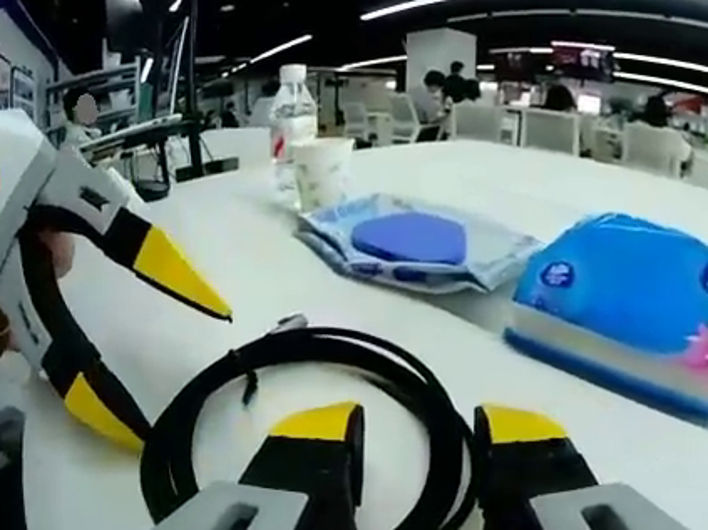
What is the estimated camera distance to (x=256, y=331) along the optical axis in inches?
8.12

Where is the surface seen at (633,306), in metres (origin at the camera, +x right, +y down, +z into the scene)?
(0.130, 0.022, 0.129)

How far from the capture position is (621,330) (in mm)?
131

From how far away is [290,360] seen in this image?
17.4 centimetres

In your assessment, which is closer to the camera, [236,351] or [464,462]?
[464,462]

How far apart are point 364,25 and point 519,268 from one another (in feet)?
17.673

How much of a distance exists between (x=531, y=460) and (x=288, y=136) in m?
0.399

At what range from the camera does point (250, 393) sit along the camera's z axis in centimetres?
15.8

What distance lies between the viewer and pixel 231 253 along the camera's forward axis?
0.320 m

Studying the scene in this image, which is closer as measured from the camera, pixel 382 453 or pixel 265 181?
pixel 382 453

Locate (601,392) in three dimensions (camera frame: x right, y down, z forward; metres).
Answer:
(0.116, 0.064, 0.133)

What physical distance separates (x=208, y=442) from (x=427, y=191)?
16.98 inches

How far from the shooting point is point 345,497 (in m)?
0.071

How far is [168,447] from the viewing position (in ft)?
0.374

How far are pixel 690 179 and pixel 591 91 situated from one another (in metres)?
1.436

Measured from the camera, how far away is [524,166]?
27.56 inches

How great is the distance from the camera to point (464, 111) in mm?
2922

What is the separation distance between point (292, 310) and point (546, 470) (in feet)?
0.607

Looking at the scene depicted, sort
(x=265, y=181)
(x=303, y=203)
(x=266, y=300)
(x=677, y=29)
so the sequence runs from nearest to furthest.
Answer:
(x=266, y=300) < (x=303, y=203) < (x=265, y=181) < (x=677, y=29)

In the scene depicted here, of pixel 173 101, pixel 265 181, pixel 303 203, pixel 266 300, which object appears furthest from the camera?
pixel 173 101

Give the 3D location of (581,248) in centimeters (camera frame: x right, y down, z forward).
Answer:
(11.3, -0.8, 15.2)

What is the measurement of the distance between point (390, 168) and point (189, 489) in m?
0.650

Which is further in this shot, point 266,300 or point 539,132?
point 539,132
